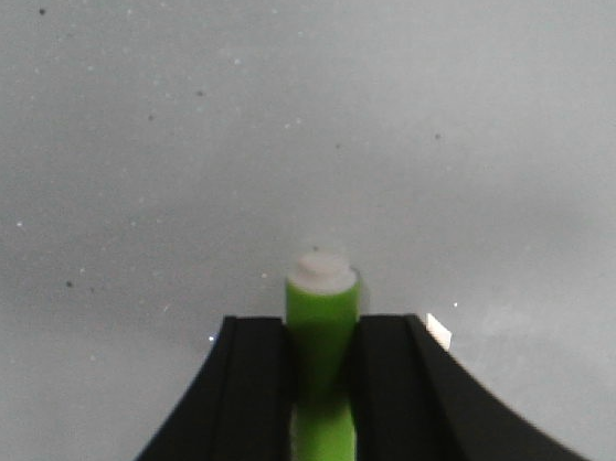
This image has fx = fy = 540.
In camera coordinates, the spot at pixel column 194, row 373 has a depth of 13.6 cm.
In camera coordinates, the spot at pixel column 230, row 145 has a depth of 12.2 cm.
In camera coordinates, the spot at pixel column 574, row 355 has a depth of 13.6 cm.
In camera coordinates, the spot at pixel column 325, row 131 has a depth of 12.1 cm.
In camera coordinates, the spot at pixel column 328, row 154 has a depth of 12.3 cm.
